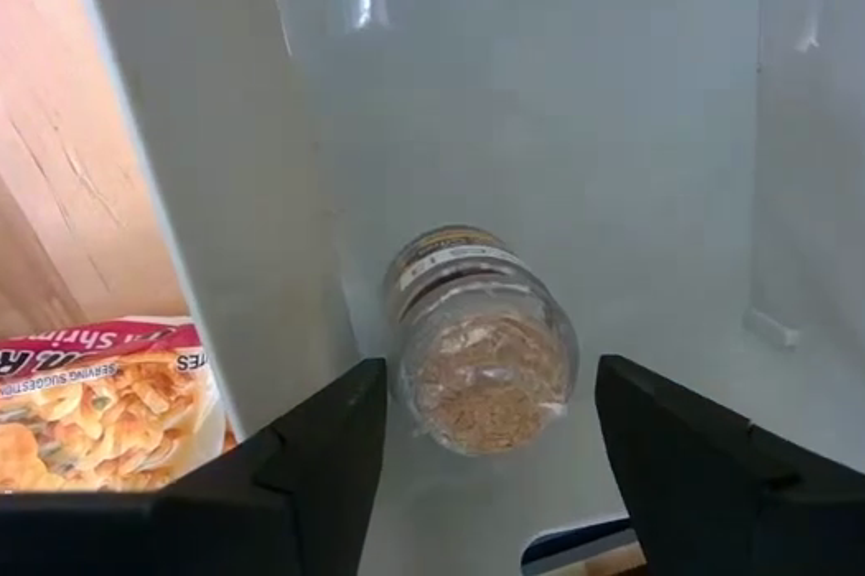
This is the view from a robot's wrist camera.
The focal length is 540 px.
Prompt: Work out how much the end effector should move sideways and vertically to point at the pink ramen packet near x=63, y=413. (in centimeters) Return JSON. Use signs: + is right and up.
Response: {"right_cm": -8.9, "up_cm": -0.7}

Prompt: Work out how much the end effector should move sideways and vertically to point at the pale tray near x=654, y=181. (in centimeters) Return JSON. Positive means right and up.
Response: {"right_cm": 4.9, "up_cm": 3.2}

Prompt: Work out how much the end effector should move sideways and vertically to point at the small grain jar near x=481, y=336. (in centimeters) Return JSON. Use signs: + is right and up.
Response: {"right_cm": -0.4, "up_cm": 1.6}

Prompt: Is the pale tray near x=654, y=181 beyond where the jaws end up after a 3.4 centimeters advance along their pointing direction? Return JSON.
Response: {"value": true}

